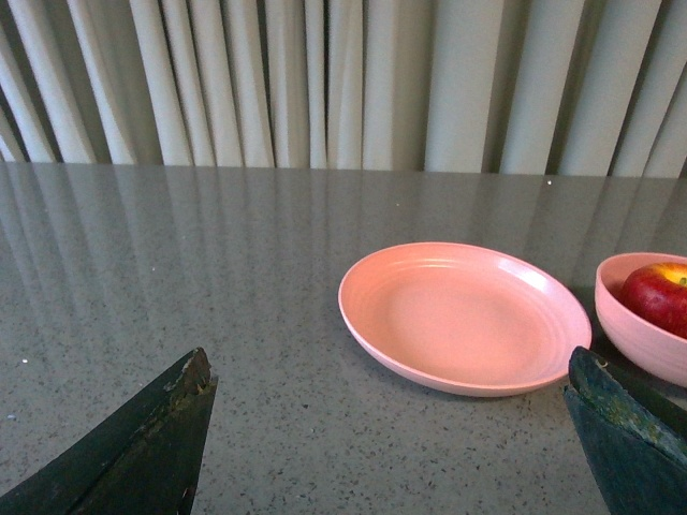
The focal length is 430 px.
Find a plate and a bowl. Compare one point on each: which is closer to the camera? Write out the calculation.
Plate: pixel (464, 317), depth ≈ 36.8 cm
Bowl: pixel (640, 334), depth ≈ 28.2 cm
Depths: 28.2 < 36.8
Closer: bowl
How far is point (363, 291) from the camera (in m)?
0.382
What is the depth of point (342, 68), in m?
0.640
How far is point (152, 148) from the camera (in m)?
0.739
